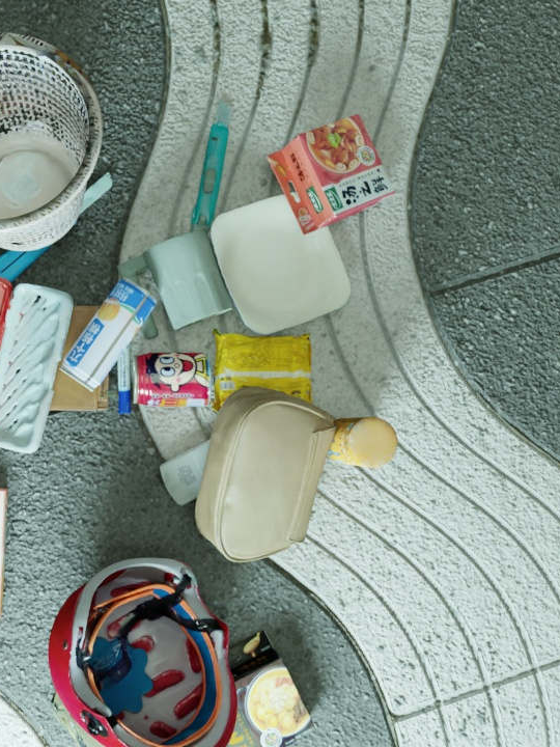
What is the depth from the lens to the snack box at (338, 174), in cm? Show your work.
Edges: (283, 193), (377, 151)
Physical size across the view ≈ 12.9 cm
Apparent size = √((377 − 283)² + (193 − 151)²) = 103 px
Focal length ≈ 950 px
Depth = focal length × physical size / apparent size = 950 × 12.9 / 103 = 119.0 cm
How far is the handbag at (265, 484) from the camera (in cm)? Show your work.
Edges: (281, 392), (234, 562)
Physical size across the view ≈ 21.0 cm
Apparent size = √((281 − 234)² + (562 − 392)²) = 176 px
Depth = focal length × physical size / apparent size = 950 × 21.0 / 176 = 113.4 cm
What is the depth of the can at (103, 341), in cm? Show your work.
Edges: (141, 287), (75, 380)
Physical size across the view ≈ 13.6 cm
Apparent size = √((141 − 75)² + (380 − 287)²) = 114 px
Depth = focal length × physical size / apparent size = 950 × 13.6 / 114 = 113.3 cm
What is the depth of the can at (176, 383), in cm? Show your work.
Edges: (133, 379), (211, 379)
Physical size across the view ≈ 9.6 cm
Apparent size = 211 − 133 = 78 px
Depth = focal length × physical size / apparent size = 950 × 9.6 / 78 = 116.9 cm
